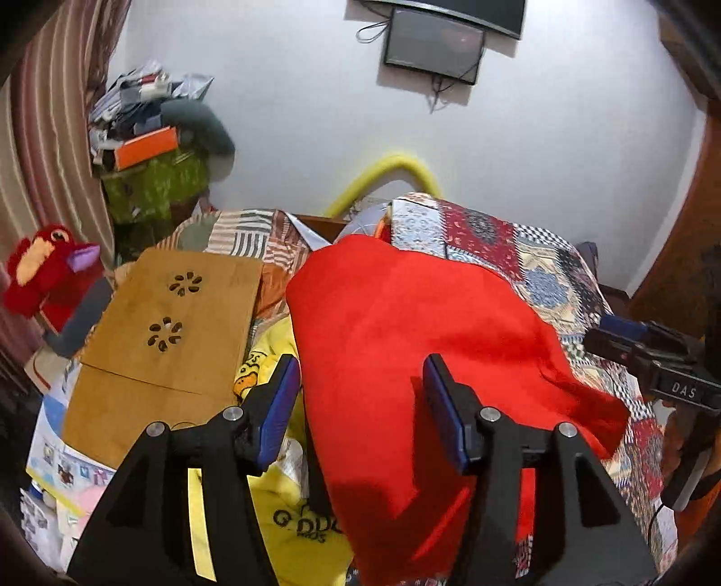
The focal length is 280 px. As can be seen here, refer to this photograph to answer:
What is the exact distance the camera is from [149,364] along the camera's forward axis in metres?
0.342

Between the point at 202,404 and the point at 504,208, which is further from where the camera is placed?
the point at 504,208

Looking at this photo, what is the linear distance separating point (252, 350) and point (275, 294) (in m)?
0.208

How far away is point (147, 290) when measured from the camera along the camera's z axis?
0.449m

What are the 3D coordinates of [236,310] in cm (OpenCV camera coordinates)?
(-22.8, 3.5, 47.2)

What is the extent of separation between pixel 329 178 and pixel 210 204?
66.9 cm

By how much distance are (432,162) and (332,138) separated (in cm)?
47.2

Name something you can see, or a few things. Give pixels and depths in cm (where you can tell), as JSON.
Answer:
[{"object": "patchwork bed", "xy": [540, 275], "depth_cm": 55.8}, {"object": "white wall", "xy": [563, 149], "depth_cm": 95.2}, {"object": "dark screen", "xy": [432, 45]}, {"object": "yellow cloth", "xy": [270, 342], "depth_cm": 42.8}]

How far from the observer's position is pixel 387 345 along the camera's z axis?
15.0cm

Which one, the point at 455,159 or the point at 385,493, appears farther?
the point at 455,159

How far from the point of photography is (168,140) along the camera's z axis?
29.54 inches

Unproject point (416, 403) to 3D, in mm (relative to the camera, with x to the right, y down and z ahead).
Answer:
(26, 52, 120)

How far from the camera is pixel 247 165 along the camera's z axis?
1.211m

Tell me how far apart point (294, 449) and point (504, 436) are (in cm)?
25.4

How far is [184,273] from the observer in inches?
19.96

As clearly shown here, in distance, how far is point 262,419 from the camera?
7.3cm

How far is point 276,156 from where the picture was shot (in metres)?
1.177

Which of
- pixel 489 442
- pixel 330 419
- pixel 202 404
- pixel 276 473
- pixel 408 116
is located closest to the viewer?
pixel 489 442
